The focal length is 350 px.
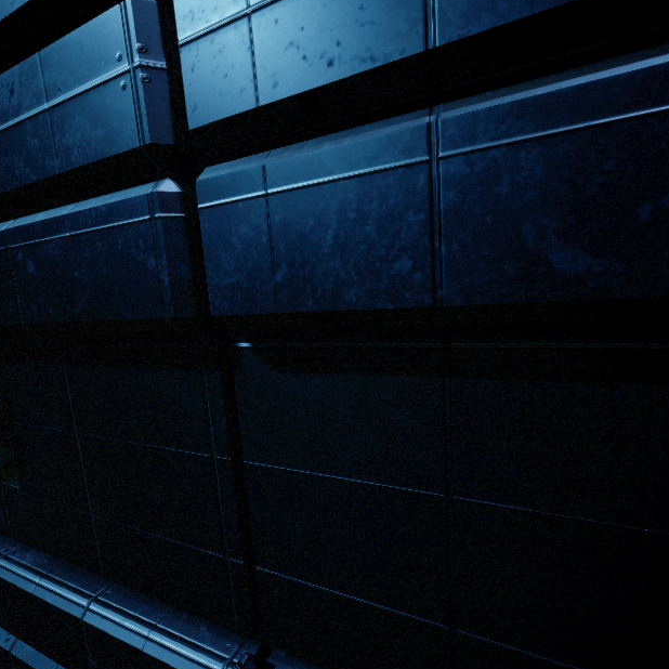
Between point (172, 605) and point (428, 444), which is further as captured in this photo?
point (172, 605)

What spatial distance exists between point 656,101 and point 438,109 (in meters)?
0.65

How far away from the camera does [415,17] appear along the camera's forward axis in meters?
1.25

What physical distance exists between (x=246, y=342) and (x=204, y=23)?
1.54 meters

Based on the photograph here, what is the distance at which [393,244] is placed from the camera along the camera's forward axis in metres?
1.40

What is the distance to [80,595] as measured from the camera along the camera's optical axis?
3058mm

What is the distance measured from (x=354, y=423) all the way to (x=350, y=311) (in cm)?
65

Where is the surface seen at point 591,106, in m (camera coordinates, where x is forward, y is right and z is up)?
(1.09, 0.81, 0.72)

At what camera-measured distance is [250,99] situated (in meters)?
1.57

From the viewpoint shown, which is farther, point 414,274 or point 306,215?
point 306,215

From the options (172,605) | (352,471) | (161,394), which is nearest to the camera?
(352,471)

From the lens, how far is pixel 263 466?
7.00 feet

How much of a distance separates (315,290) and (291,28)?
107cm

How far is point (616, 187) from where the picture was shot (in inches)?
42.9

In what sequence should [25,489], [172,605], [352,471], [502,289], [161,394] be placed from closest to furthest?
[502,289]
[352,471]
[161,394]
[172,605]
[25,489]

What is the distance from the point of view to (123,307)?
2121mm

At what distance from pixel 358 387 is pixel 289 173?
41.9 inches

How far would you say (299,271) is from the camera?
62.8 inches

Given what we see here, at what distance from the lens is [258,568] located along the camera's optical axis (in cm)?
228

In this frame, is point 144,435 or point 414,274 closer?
point 414,274

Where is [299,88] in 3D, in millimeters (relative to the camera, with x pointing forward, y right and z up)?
(1469, -146, 1032)

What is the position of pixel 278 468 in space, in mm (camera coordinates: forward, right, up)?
(2088, -335, -809)

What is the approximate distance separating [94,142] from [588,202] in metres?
2.46
